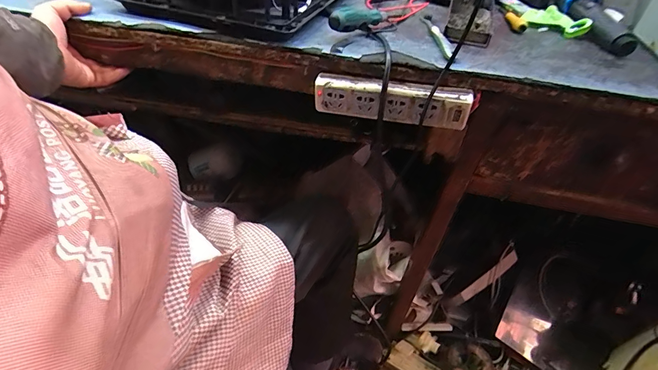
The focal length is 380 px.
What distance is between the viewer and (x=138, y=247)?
0.931ft

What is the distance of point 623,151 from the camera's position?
543 mm

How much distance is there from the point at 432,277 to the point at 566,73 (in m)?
0.628

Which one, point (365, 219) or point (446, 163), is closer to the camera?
point (446, 163)

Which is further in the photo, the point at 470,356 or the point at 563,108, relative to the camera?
the point at 470,356

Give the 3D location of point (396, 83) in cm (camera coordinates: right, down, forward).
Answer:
(9.2, -13.8, 50.9)

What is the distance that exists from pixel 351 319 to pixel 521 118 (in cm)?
70.4

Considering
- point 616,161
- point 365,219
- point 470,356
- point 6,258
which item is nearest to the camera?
point 6,258

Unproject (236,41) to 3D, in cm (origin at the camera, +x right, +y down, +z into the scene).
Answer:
(-13.0, -20.1, 52.7)

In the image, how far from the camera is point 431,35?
56.4cm

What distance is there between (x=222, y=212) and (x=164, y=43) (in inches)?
10.46

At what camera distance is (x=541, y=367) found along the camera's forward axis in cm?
95.7

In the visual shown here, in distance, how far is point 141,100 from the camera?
0.721 meters

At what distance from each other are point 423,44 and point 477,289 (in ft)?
2.344

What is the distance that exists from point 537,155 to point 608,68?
5.71 inches

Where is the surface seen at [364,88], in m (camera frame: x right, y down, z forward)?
(0.048, -0.132, 0.511)

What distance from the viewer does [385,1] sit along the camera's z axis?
0.689 meters

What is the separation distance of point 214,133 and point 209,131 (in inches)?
0.96

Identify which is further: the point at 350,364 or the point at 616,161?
the point at 350,364

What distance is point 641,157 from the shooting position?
542 millimetres

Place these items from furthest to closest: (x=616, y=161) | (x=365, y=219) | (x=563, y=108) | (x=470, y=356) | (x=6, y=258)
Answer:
(x=470, y=356)
(x=365, y=219)
(x=616, y=161)
(x=563, y=108)
(x=6, y=258)

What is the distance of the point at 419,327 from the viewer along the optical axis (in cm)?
102.0

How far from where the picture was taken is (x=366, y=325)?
1.022 metres
